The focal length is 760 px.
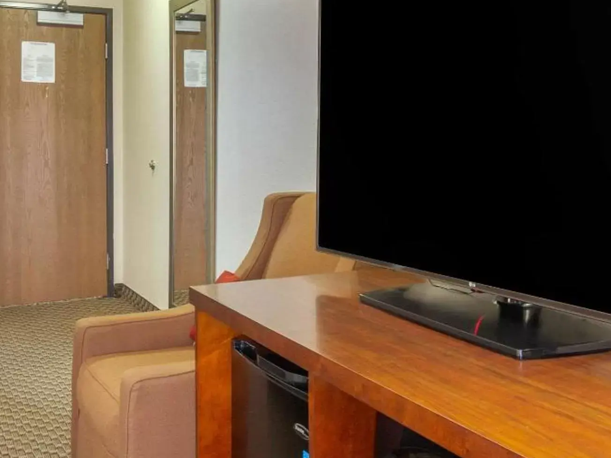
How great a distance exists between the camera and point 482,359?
116cm

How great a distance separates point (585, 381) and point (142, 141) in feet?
14.4

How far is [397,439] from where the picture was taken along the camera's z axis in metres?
1.29

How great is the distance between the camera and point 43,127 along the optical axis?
5.40 meters

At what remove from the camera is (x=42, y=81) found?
17.6 ft

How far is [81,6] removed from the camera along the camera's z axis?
17.9 ft

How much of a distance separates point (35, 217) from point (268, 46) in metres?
2.98

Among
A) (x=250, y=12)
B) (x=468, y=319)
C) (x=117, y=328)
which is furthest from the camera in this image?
(x=250, y=12)

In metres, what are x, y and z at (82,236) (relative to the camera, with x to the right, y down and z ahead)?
(-1.59, 0.04, 5.59)

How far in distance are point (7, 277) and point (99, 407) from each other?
11.7ft

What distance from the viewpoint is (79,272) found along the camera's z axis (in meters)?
5.61

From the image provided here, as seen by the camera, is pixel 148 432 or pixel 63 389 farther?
pixel 63 389

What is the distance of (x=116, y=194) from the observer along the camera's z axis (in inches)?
224

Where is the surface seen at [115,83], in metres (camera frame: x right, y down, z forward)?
(-1.38, -1.07, 5.59)

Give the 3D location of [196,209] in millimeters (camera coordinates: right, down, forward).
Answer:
(-605, -117, 4320)

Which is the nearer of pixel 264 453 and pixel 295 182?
pixel 264 453

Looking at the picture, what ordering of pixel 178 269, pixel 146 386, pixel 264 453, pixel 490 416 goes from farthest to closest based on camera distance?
1. pixel 178 269
2. pixel 146 386
3. pixel 264 453
4. pixel 490 416

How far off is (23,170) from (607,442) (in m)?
5.11

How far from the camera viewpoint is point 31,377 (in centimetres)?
387

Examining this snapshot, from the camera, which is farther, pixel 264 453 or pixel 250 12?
pixel 250 12

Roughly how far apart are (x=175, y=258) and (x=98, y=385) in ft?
7.33

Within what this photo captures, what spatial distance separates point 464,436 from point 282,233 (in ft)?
5.53

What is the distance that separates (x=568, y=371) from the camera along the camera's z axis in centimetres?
109
